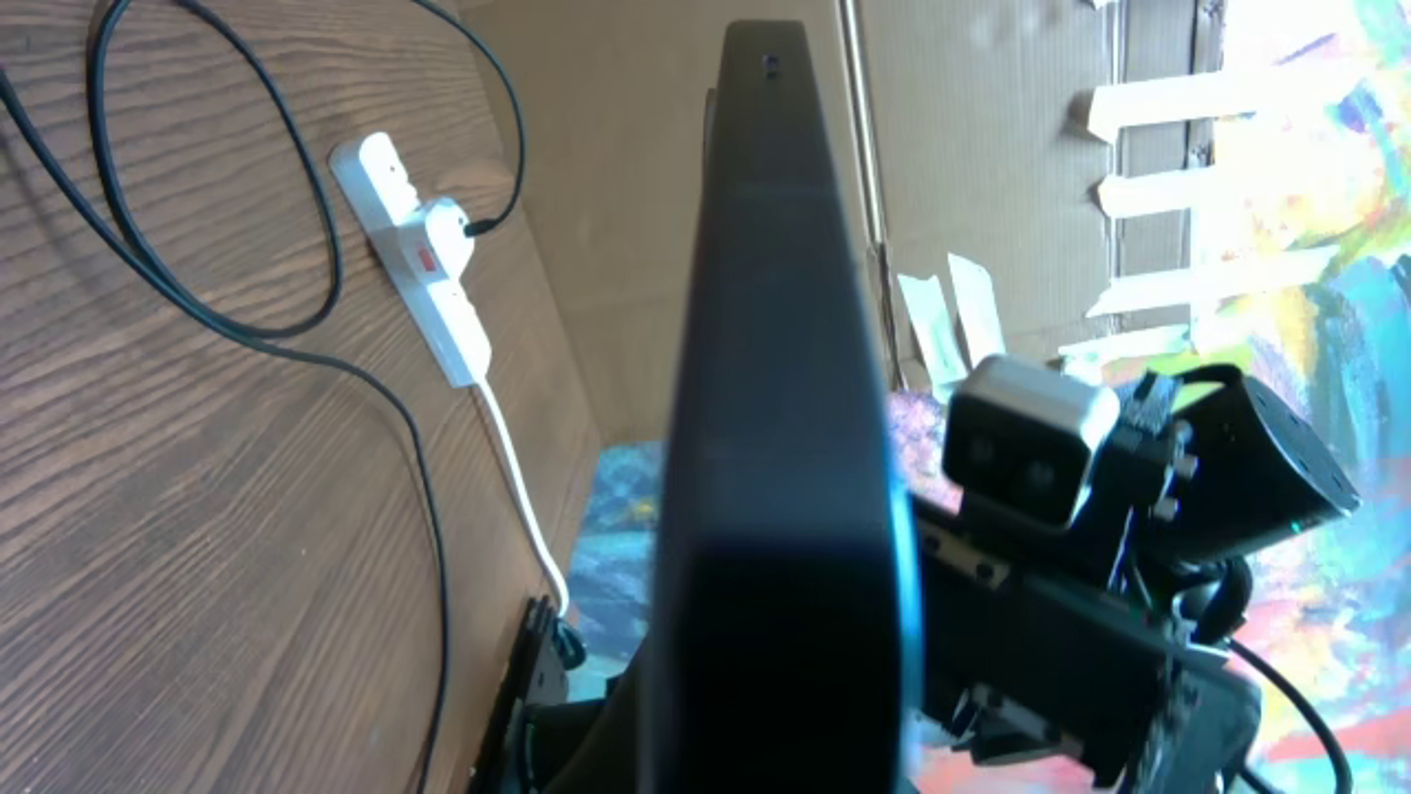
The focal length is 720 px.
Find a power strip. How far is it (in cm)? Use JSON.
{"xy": [413, 230], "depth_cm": 51.5}
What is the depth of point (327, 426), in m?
0.43
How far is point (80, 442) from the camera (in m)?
0.28
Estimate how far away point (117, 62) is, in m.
0.33
